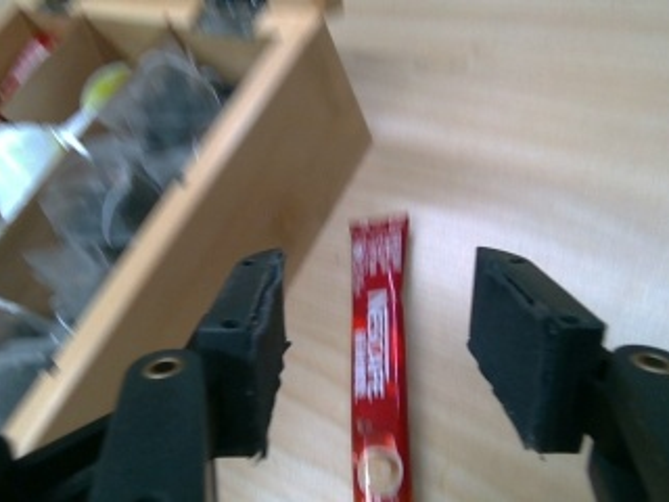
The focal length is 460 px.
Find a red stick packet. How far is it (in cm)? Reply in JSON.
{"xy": [379, 367], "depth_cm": 16.7}
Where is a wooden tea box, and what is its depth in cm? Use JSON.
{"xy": [243, 210], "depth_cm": 16.8}
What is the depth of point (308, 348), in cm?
19.1
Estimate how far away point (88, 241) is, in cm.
17.2
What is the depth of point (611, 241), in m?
0.170
